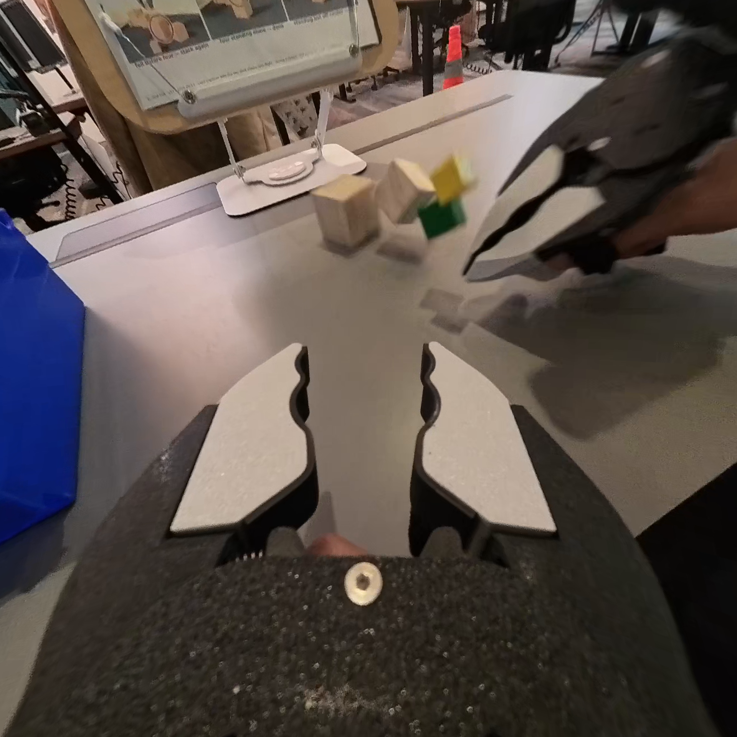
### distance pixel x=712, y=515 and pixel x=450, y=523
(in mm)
171 mm

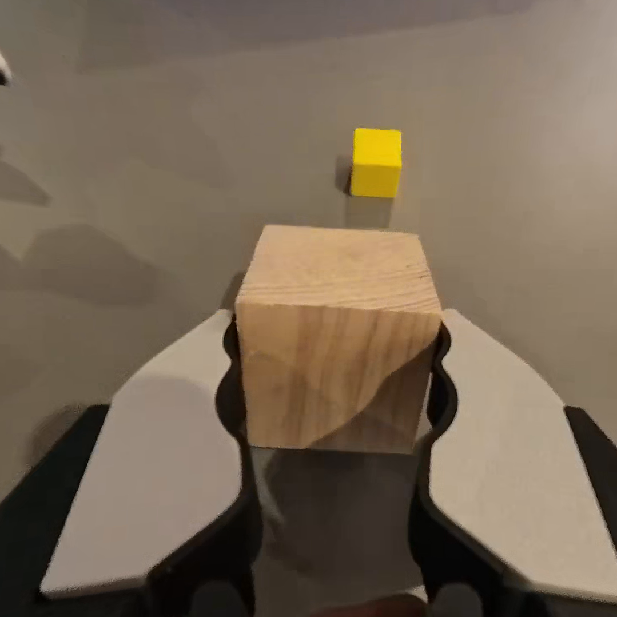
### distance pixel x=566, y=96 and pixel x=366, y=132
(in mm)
121 mm

